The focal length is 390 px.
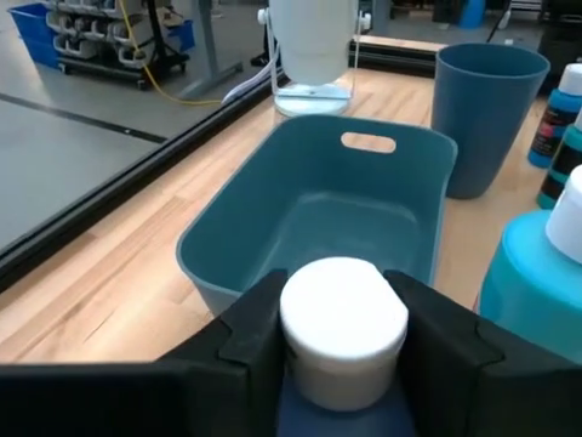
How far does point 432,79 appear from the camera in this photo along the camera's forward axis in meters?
0.60

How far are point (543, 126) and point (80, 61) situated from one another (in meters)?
3.33

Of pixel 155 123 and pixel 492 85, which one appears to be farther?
pixel 155 123

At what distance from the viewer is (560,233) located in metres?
0.12

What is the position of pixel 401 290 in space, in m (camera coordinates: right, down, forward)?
(0.025, 0.016, 0.088)

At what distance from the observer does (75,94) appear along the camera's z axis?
108.81 inches

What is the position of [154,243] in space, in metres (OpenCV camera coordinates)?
(-0.116, 0.021, 0.337)

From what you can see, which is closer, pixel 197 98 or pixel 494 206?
pixel 494 206

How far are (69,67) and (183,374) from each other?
3.69 metres

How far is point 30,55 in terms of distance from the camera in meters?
3.31

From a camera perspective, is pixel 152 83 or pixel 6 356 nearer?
pixel 6 356

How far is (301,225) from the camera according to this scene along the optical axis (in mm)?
339

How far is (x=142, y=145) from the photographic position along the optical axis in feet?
7.15

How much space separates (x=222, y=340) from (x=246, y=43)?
3.65 m

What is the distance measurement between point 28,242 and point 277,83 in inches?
14.63

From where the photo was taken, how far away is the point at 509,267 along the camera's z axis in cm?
12.7

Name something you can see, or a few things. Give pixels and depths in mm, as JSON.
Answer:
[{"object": "white cap", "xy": [343, 318], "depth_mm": 78}, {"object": "bigger teal bottle", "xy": [571, 291], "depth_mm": 113}]

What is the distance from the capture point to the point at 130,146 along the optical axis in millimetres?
2171
